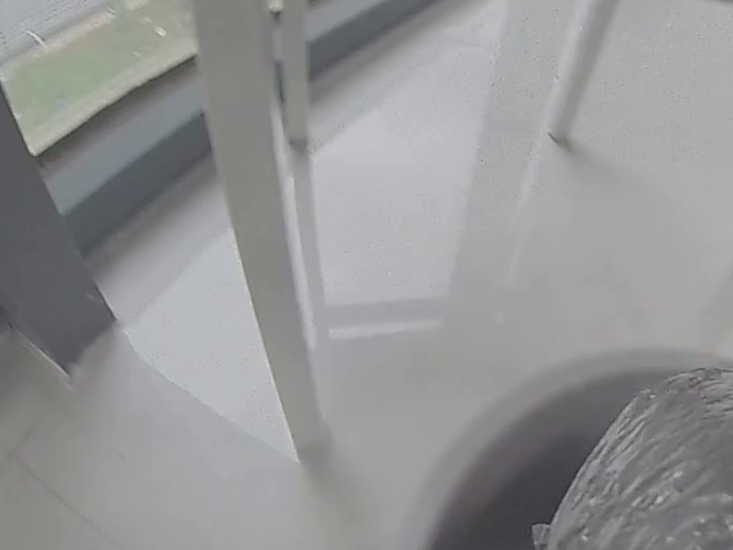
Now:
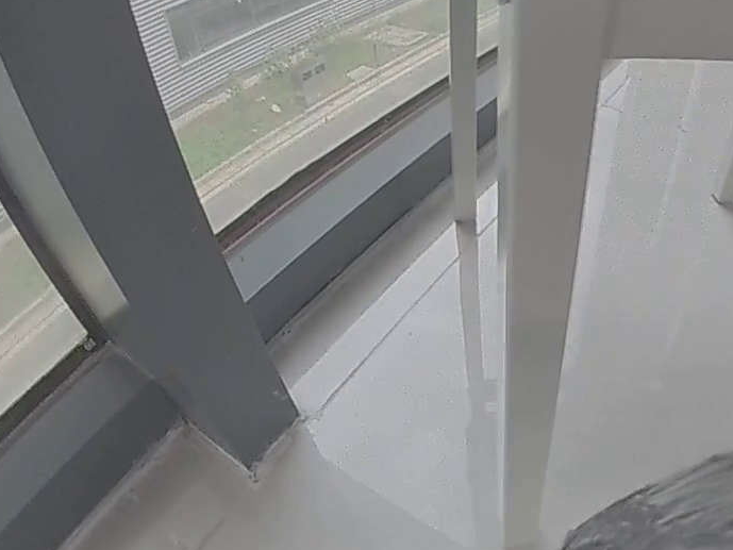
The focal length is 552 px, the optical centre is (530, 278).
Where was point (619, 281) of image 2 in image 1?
[439, 204]
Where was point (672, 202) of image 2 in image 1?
[505, 134]
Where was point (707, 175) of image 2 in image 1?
[544, 111]
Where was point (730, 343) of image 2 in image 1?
[541, 266]
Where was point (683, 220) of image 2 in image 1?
[513, 152]
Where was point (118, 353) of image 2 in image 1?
out of view
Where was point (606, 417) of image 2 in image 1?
[409, 329]
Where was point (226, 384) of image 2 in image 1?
[41, 285]
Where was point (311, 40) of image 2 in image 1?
out of view
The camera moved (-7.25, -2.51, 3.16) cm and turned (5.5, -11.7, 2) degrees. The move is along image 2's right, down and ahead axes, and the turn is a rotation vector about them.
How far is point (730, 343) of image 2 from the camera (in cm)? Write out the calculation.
In image 1: (541, 266)
Lens distortion: too large to triangulate
Depth ≈ 54.0 cm
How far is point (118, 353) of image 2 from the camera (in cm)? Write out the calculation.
In image 1: out of view, so can't triangulate
Depth ≈ 39.8 cm
